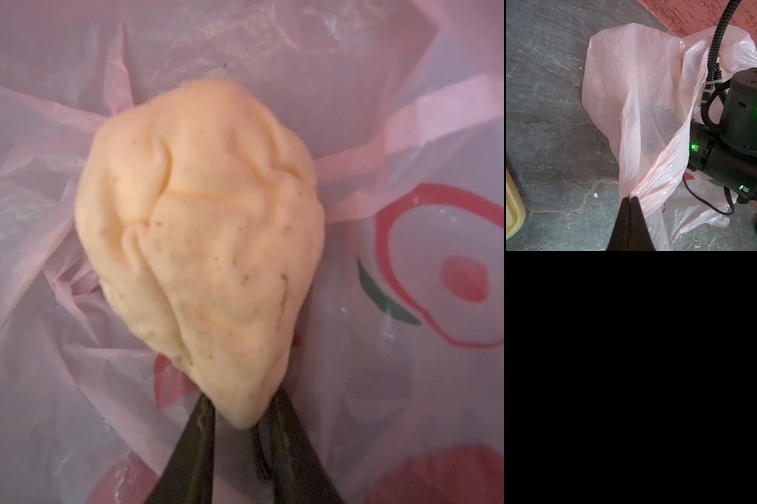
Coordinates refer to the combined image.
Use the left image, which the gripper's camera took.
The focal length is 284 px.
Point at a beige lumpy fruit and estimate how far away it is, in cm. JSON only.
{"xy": [198, 227], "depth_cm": 6.8}
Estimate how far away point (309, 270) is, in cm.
7.9
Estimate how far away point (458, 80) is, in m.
0.104
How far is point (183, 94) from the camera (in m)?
0.075
